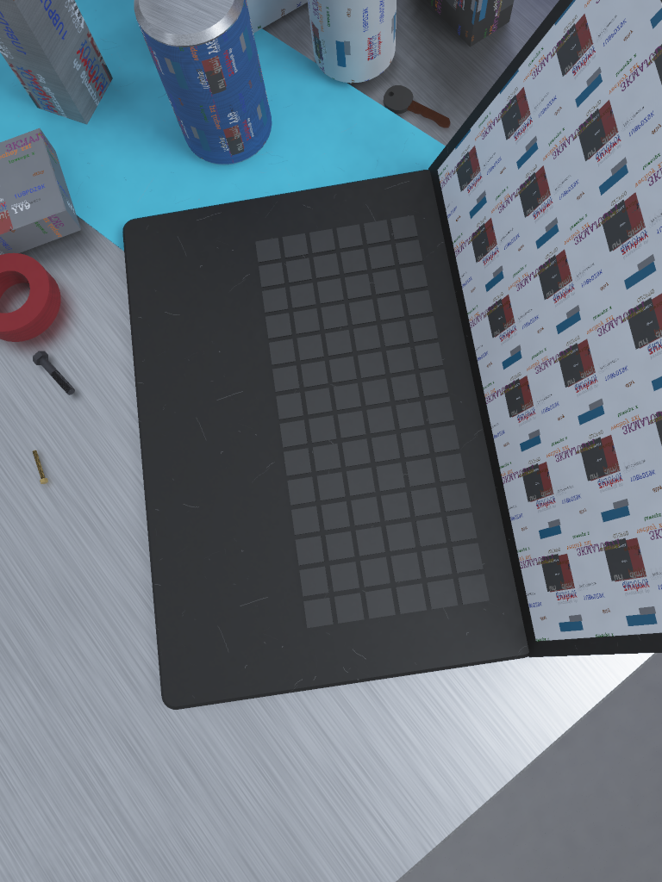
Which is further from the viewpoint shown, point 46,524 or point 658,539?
point 46,524

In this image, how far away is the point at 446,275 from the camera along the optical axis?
0.494 metres

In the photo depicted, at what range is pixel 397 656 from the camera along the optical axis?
1.431 feet

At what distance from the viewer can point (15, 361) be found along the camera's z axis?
0.514m

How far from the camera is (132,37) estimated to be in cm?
57.3

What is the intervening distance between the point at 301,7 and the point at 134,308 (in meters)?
0.280

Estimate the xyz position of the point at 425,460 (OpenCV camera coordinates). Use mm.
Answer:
(60, 12, 463)

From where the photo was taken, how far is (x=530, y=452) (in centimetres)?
42.3

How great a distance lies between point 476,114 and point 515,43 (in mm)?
139

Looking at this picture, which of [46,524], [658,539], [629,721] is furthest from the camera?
[629,721]

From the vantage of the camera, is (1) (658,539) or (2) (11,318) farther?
(2) (11,318)

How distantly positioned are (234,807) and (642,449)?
0.309 m

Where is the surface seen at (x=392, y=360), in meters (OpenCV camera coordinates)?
(0.040, -0.053, 0.480)

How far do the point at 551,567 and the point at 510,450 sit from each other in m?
0.073

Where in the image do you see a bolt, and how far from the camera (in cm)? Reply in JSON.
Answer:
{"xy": [53, 371], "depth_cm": 50.2}

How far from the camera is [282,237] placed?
1.669 feet

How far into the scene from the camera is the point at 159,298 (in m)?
0.503

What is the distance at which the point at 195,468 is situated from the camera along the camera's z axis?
0.472 m

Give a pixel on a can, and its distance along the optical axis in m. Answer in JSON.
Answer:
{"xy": [209, 74], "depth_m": 0.448}
